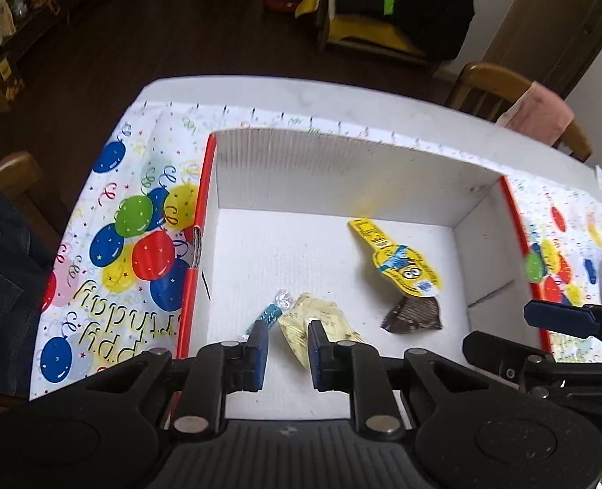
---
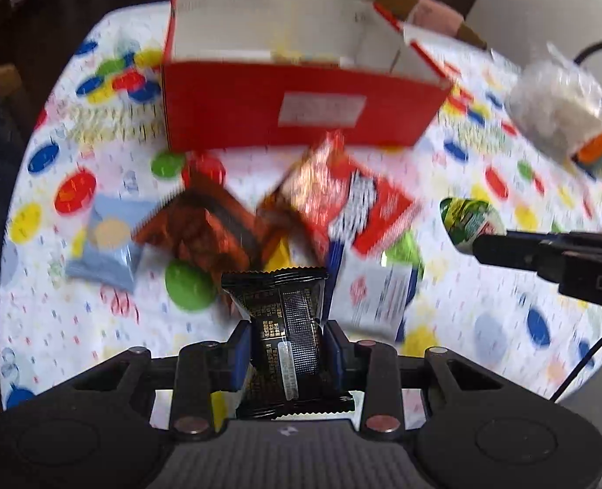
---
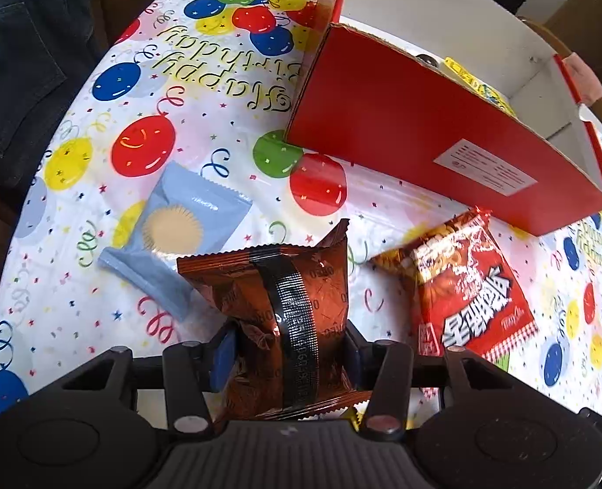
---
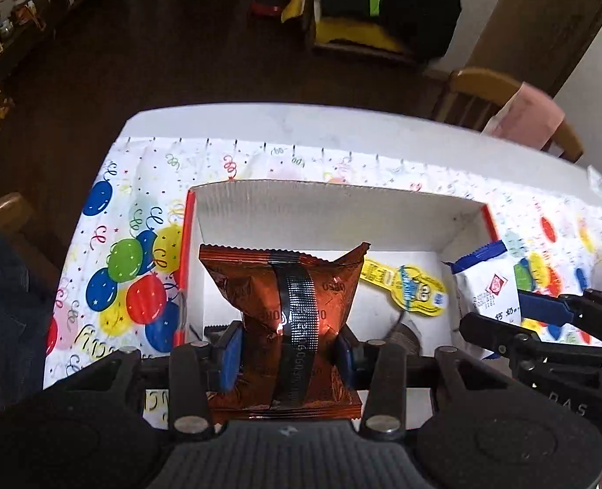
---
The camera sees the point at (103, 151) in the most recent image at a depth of 126 centimeters.
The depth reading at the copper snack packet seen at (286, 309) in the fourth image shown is 13 centimeters.
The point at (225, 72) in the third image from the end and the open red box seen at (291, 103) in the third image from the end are 7 centimeters apart.
